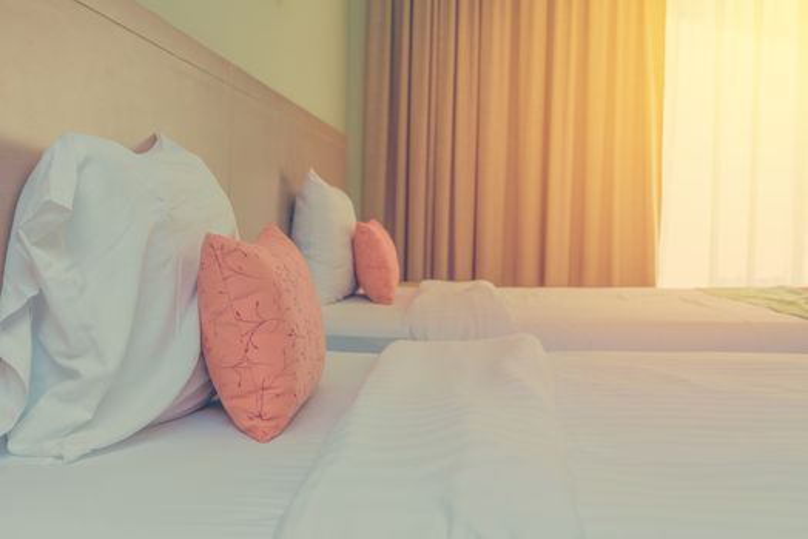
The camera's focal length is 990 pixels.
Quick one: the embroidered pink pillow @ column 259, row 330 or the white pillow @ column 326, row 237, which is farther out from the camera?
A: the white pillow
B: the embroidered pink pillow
A
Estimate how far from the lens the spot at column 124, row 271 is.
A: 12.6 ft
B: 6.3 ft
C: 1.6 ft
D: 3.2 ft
B
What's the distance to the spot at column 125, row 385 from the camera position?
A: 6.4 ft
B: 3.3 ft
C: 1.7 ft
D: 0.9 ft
A
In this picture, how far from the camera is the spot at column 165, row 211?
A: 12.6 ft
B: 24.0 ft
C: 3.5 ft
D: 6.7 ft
D
